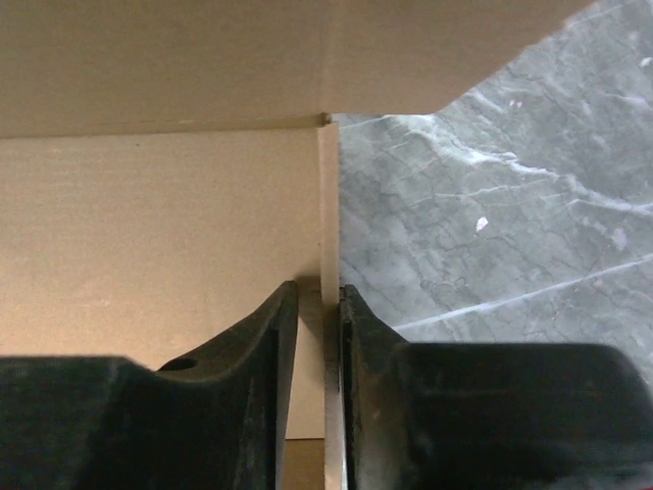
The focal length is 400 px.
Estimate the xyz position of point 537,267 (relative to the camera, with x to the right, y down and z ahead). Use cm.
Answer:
(7.9, 1.0, 15.4)

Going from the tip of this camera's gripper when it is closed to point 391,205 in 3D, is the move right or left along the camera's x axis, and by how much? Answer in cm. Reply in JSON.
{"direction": "right", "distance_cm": 2.4}

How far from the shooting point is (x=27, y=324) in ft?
0.50

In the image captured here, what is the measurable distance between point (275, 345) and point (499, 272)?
9.9cm

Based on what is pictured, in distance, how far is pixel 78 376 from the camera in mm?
33

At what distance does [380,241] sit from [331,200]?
0.084 feet

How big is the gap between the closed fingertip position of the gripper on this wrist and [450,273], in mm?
48

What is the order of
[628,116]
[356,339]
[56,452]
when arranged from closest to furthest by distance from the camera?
[56,452] → [356,339] → [628,116]

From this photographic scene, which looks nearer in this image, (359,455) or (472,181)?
(359,455)

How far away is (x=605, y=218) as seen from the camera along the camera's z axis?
0.15 m

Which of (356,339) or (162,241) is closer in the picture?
(356,339)

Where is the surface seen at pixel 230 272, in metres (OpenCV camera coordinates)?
(-0.038, 0.011, 0.148)

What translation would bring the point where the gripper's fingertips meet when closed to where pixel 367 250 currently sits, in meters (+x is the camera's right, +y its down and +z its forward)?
(0.016, -0.014, 0.001)

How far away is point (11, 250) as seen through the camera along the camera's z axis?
0.14 meters

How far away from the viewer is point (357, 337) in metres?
0.09

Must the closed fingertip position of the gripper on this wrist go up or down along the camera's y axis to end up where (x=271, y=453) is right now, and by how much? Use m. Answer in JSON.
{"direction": "down", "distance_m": 0.031}

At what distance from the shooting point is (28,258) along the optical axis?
0.474 ft

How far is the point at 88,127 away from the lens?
12.3 centimetres

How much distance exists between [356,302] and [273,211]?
46 mm

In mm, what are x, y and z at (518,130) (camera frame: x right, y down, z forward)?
(65, -39, 140)

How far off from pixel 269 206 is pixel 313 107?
0.04 m

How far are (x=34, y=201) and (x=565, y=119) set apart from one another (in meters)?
0.19

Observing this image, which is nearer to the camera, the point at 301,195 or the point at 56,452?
the point at 56,452

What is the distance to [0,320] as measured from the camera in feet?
0.50

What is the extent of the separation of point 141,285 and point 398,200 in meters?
0.10

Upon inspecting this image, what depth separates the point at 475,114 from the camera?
0.14m

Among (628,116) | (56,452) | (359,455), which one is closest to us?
(56,452)
